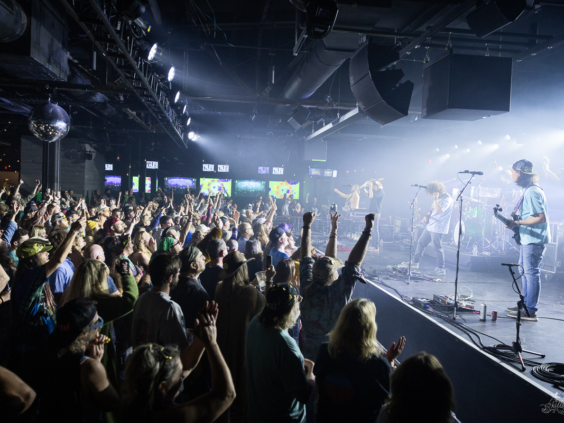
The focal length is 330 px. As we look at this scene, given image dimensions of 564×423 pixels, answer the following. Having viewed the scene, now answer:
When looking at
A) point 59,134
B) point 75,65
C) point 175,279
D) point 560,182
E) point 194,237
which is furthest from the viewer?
point 560,182

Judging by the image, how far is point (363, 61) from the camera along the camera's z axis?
4.70 m

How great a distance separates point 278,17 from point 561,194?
445 inches

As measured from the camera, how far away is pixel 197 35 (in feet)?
24.3

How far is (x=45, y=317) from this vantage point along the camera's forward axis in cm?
209

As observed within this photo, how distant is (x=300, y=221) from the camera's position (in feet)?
45.4

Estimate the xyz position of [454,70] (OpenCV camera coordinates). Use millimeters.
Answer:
(2161, -1771, 4240)

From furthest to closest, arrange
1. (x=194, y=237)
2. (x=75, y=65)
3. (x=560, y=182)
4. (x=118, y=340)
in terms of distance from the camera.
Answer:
(x=560, y=182) > (x=75, y=65) > (x=194, y=237) > (x=118, y=340)

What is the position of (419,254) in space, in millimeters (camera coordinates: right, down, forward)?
(2832, 888, 6922)

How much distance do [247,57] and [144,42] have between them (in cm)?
429

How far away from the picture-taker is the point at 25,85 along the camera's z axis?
6.57 metres

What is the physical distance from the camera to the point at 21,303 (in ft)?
6.82

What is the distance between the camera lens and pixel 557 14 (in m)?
5.21

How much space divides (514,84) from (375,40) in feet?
14.2

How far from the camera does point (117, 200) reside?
54.6 feet

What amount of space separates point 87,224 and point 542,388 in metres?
5.46

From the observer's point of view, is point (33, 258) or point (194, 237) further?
point (194, 237)

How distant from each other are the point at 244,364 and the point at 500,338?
9.13 feet

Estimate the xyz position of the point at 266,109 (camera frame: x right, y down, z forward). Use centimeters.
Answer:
(-58, -361, 1178)

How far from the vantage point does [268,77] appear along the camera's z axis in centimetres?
885

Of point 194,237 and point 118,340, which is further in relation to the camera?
point 194,237

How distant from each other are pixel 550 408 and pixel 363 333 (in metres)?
1.68

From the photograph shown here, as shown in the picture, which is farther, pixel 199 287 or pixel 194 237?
pixel 194 237
